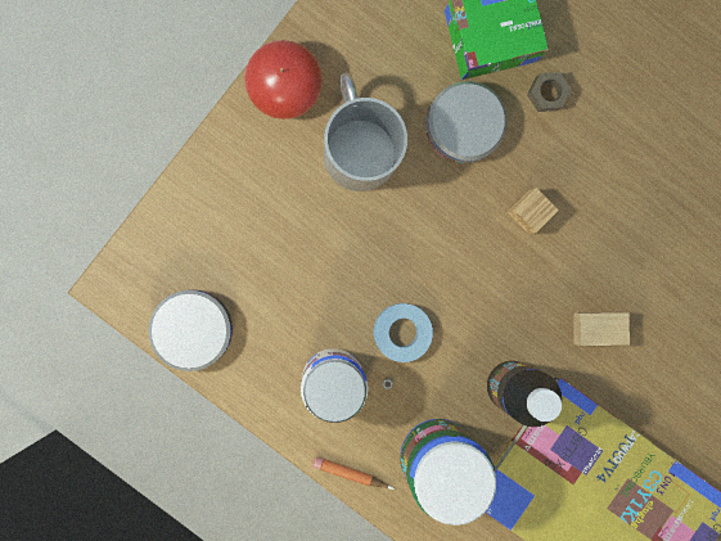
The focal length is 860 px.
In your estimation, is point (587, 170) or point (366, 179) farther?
point (587, 170)

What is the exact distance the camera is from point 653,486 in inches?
37.03

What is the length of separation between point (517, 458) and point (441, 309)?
0.592 ft

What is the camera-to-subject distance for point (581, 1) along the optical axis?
3.139 feet

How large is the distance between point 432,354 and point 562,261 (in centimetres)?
17.7

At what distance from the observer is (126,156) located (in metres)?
1.652

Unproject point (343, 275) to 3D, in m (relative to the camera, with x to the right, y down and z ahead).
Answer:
(-0.018, 0.006, 0.943)

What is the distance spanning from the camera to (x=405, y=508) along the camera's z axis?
37.25 inches

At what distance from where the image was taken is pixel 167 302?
899 mm

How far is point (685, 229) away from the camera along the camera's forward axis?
3.158ft

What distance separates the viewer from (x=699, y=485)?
943 millimetres

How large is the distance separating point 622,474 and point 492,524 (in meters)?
0.152

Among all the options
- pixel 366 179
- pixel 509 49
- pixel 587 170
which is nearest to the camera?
pixel 366 179

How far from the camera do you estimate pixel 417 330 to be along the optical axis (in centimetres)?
94.1

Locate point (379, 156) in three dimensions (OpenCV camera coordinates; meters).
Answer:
(0.021, -0.125, 0.941)

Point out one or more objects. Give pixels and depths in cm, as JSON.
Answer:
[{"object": "jar", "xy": [333, 386], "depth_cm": 84.2}, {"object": "nut", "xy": [557, 84], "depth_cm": 94.3}, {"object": "book", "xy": [604, 495], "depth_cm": 93.8}, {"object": "can", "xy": [190, 330], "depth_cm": 90.0}]

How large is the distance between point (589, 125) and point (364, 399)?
398 millimetres
